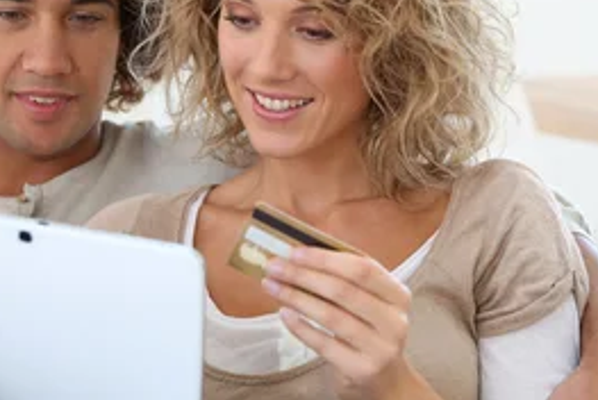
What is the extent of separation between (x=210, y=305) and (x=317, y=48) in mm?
258

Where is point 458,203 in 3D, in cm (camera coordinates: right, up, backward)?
(15, 0, -143)

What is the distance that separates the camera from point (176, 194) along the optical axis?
1508 millimetres

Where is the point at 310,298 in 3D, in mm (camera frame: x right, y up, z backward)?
(9, -73, -1116)

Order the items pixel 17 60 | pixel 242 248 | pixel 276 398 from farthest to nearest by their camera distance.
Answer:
pixel 17 60 → pixel 276 398 → pixel 242 248

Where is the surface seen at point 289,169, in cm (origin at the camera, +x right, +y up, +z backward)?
(-1, 3, -148)

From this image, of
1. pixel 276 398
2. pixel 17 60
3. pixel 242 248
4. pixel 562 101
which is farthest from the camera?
pixel 562 101

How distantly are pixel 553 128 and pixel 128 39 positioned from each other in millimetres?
1546

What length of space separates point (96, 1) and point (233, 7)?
0.30 meters

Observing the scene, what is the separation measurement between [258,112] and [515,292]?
287 mm

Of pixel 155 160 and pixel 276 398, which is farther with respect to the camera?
pixel 155 160

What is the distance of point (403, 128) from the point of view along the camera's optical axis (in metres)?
1.43

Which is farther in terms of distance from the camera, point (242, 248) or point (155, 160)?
point (155, 160)

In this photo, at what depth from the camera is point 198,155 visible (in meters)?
1.64

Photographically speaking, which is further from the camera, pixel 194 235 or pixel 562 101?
pixel 562 101

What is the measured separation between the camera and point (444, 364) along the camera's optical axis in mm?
1332

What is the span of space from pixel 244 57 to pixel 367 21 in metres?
0.12

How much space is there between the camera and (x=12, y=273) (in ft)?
3.76

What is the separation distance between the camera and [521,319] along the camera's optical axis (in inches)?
53.4

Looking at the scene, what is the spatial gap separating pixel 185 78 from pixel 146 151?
0.49 feet

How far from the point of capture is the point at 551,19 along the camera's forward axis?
436cm

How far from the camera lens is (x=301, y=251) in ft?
3.64

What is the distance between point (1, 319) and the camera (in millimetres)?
1166
